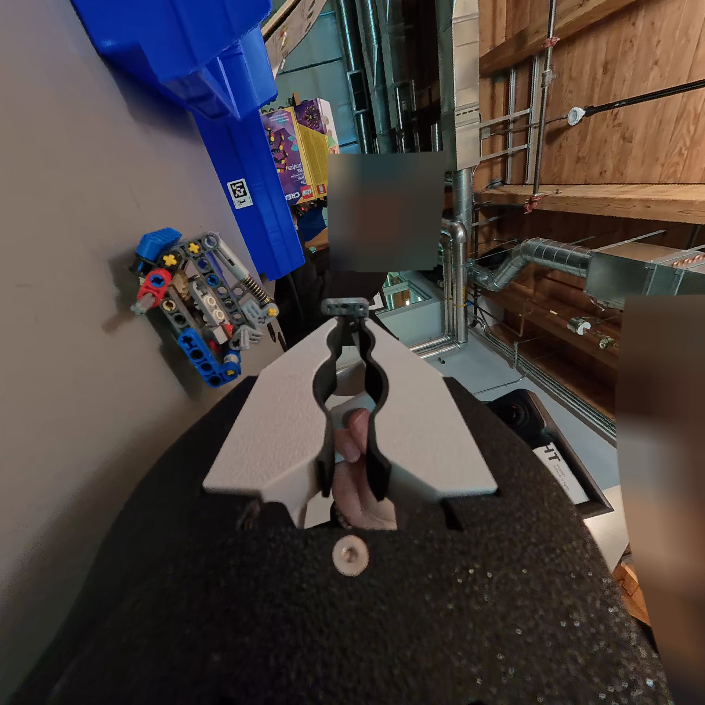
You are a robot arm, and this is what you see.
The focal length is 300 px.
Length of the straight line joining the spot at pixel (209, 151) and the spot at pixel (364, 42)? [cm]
651

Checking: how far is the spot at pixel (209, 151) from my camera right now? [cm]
47

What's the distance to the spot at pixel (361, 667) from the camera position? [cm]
4

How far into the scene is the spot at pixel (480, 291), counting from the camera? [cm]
413

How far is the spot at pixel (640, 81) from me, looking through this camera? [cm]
217

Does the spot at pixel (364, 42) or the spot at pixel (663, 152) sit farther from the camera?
spot at pixel (364, 42)

